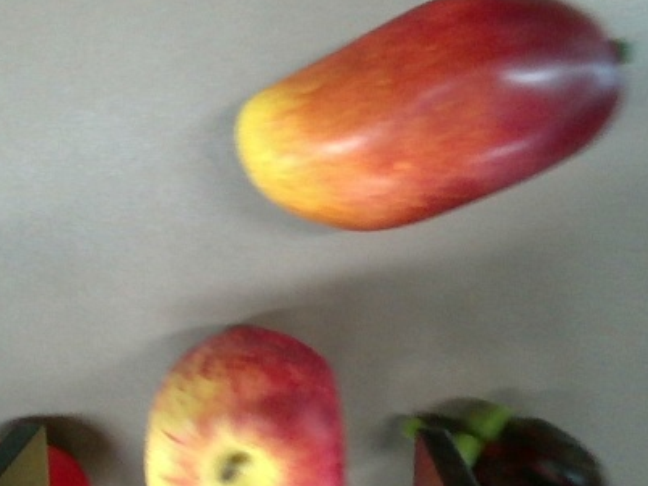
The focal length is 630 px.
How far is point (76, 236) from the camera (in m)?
0.252
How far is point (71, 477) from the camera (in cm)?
23.9
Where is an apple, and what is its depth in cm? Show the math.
Location: (244, 428)
Opposite edges: (145, 440), (344, 440)
Apparent size = 344 - 145 = 199 px
True size ≈ 6.4 cm
Distance from the camera = focal length · true size / apparent size = 630 · 6.4 / 199 = 20.3 cm
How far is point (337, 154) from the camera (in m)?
0.188
